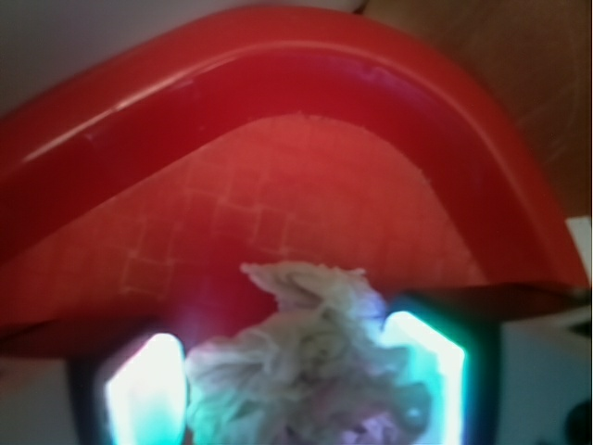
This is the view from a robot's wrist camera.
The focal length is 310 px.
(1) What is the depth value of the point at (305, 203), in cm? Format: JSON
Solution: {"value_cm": 7.4}
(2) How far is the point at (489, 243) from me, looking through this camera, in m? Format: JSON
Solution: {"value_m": 0.075}
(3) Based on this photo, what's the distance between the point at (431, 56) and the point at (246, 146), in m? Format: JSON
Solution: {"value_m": 0.047}
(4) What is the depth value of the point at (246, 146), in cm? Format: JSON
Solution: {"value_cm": 7.3}
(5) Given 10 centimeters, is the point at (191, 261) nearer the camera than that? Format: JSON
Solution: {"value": true}
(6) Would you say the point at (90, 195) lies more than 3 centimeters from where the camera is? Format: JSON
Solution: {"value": true}
